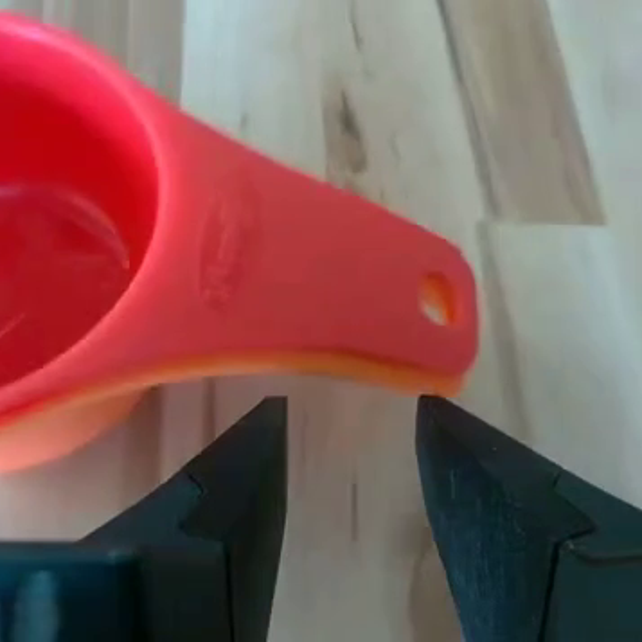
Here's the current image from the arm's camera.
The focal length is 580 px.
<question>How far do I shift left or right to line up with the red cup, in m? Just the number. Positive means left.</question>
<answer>0.079</answer>
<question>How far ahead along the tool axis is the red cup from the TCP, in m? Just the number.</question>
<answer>0.040</answer>
